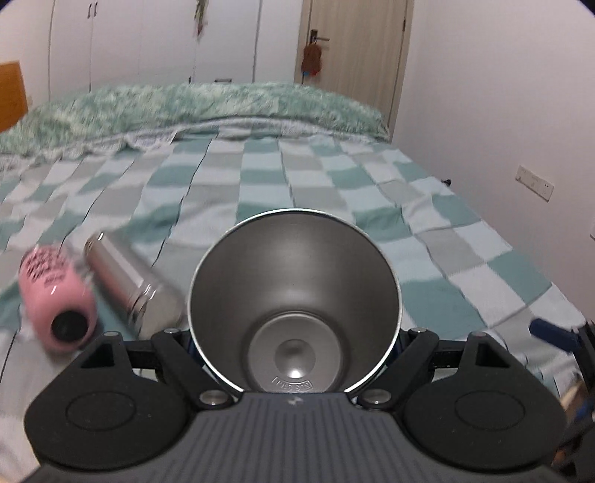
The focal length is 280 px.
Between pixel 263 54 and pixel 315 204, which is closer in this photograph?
pixel 315 204

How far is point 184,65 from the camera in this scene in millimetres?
1515

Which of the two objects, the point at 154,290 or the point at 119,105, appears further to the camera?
the point at 119,105

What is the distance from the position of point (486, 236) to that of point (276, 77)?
1833 mm

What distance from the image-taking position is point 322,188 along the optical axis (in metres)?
0.559

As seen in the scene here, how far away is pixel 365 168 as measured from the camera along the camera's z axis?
661 mm

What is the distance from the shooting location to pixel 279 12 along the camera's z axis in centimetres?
142.6

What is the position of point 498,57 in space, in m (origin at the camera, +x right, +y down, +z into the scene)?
(1.164, -1.112, 1.010)

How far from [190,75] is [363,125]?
1389 millimetres

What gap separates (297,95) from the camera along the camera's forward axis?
2.872 ft

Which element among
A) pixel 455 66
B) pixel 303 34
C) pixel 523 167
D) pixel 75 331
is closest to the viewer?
pixel 75 331

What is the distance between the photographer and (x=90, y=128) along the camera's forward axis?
71.2 centimetres

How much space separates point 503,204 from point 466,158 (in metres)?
0.414

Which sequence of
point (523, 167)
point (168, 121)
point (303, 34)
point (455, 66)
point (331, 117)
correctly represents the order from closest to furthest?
point (168, 121) < point (331, 117) < point (523, 167) < point (455, 66) < point (303, 34)

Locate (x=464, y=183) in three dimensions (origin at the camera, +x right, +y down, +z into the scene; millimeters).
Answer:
(1072, -415, 1538)

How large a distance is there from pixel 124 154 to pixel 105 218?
1.204 feet

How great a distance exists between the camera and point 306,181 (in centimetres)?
57.5

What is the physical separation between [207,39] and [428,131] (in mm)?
1724

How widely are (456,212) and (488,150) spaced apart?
123.4cm

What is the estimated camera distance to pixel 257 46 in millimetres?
1561

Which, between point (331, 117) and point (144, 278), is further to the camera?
point (331, 117)

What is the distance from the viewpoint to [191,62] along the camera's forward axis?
1.513m

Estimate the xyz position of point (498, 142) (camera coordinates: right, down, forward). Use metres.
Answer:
(1.148, -0.602, 1.209)
